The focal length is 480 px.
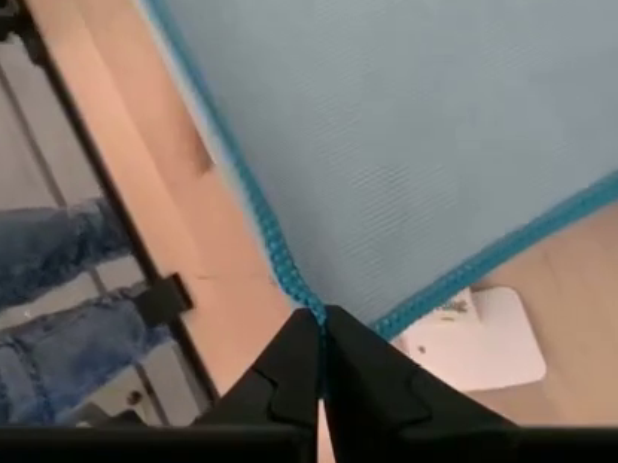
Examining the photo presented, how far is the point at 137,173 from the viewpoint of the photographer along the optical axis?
272 mm

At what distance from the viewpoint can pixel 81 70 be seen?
10.92 inches

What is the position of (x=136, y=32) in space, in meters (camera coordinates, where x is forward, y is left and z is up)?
(0.242, 0.089, 0.102)

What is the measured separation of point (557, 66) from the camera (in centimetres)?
14.1

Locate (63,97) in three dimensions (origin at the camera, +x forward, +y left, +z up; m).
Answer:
(0.296, 0.157, 0.086)

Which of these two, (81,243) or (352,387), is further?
(81,243)

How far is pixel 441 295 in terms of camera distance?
12.9 centimetres

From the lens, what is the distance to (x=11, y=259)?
0.645 metres

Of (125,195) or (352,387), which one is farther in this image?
(125,195)

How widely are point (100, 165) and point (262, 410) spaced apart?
271 mm

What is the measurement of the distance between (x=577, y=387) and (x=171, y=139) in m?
0.206

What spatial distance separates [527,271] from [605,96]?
0.189ft

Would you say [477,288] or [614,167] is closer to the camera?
[614,167]

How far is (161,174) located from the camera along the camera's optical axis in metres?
0.259

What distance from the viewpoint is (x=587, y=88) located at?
13.9 cm

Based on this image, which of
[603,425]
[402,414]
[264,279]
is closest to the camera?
[402,414]

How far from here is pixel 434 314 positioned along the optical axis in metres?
0.189

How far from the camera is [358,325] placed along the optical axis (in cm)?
9.4

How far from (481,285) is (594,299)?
0.034 m

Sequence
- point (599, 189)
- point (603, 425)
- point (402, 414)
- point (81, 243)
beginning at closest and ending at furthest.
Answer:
point (402, 414) → point (599, 189) → point (603, 425) → point (81, 243)

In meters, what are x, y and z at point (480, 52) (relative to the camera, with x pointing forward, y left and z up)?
(0.148, -0.050, 0.053)

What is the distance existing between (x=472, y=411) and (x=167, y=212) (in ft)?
0.753

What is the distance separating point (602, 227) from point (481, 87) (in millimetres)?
55
